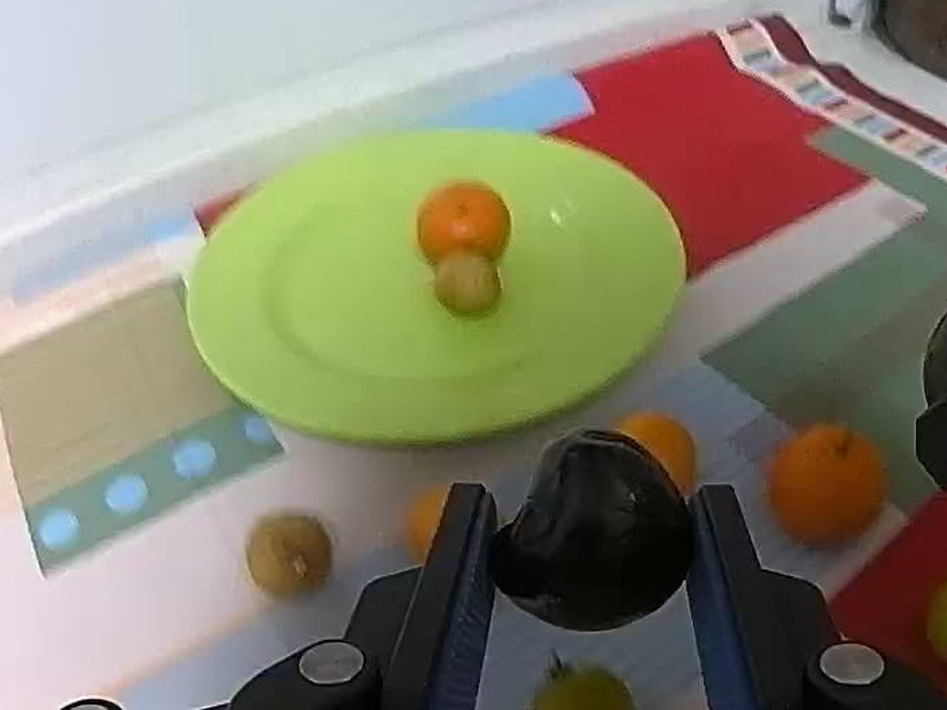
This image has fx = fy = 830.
Q1. Disregarding distance from the camera, which is smaller: the dark fruit at pixel column 595, row 548 or the orange at pixel column 820, row 480?
A1. The dark fruit.

Q2. Looking at the picture, would you say the orange at pixel column 820, row 480 is left or right of the green plate at pixel column 317, row 315?
A2. Right.

Q3. For the green plate at pixel column 317, row 315 to end up at the green fruit at pixel column 581, row 706, does it shift right or left?
A3. Right.

